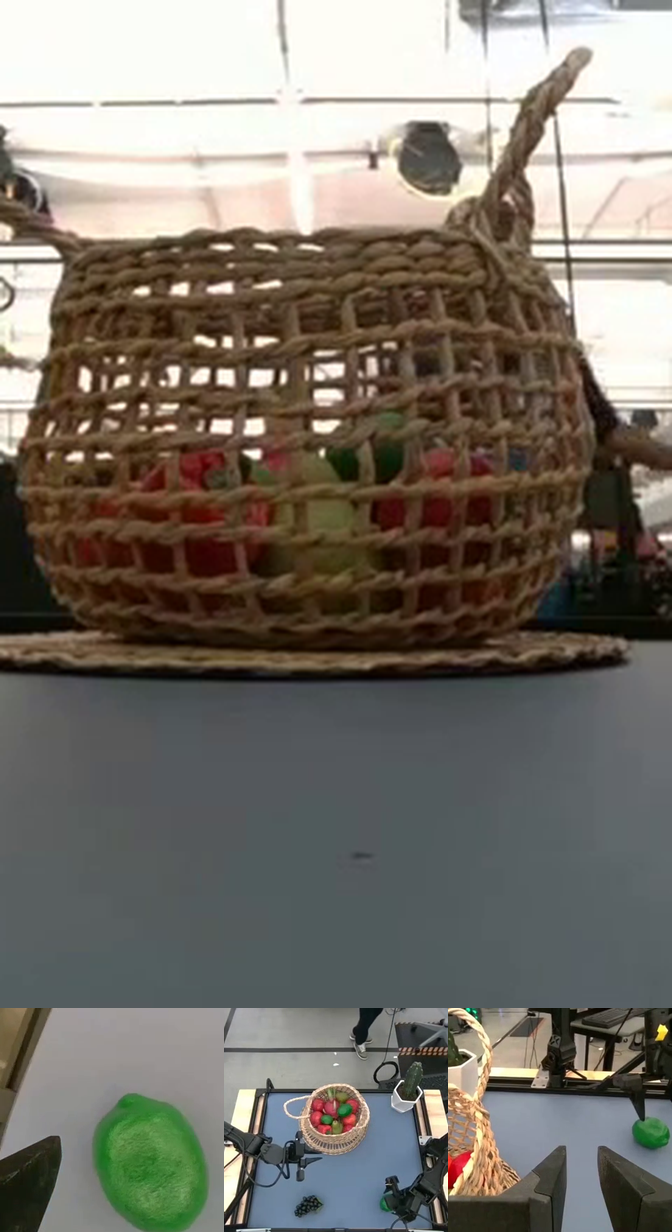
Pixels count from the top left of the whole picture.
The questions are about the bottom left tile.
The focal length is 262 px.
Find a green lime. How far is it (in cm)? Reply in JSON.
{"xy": [149, 1165], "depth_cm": 14.2}
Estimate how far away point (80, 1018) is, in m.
0.206
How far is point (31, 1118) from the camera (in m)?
0.201
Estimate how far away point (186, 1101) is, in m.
0.197
